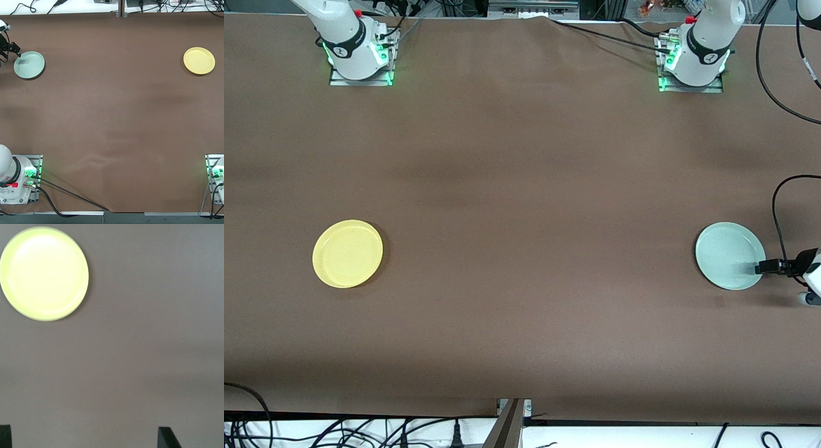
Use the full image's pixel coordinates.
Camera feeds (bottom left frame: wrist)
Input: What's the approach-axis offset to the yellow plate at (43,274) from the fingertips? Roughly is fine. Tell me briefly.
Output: Close to 38cm.
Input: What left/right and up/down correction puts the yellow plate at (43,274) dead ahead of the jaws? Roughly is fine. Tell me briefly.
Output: Move 11cm to the left and 16cm up.
